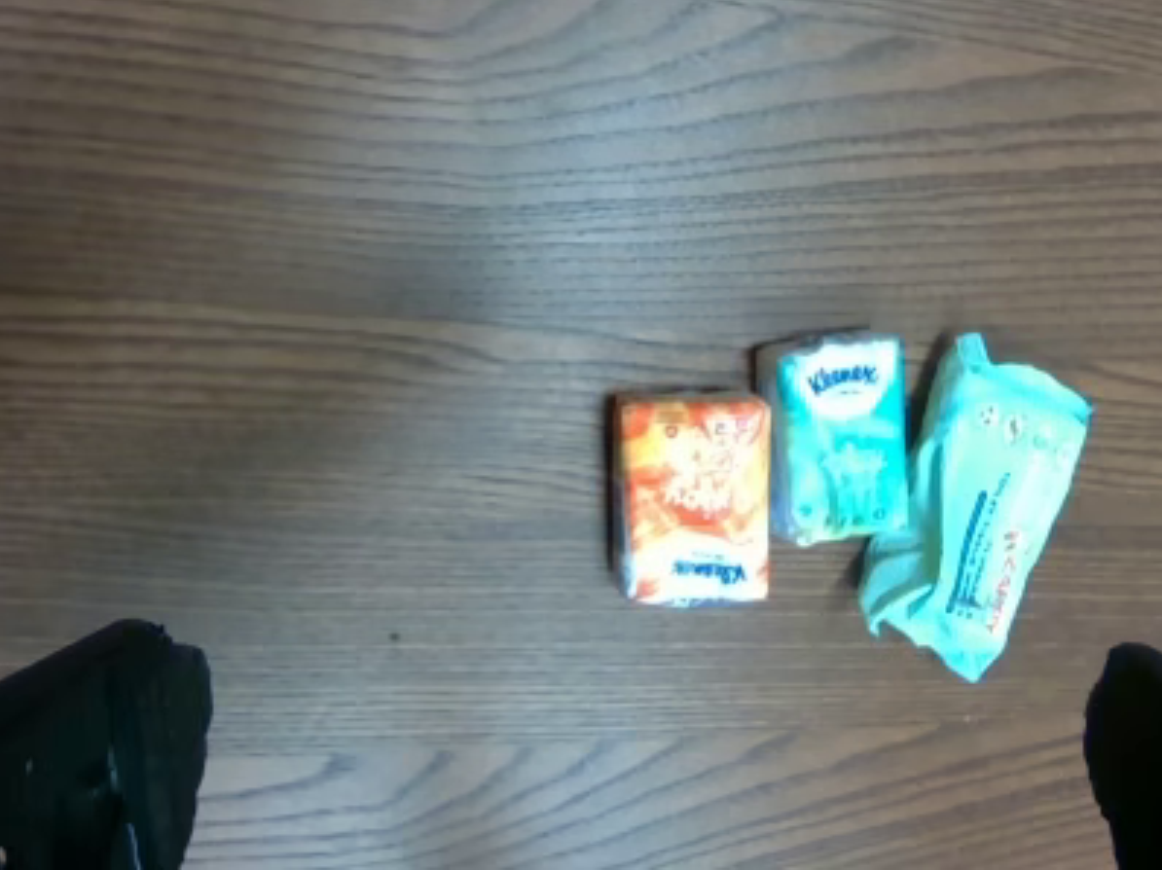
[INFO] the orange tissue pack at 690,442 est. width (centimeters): 5.3
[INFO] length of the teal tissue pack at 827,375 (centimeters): 7.4
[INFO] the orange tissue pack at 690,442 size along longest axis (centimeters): 7.6
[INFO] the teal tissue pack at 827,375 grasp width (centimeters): 4.8
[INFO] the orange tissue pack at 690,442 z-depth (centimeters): 32.8
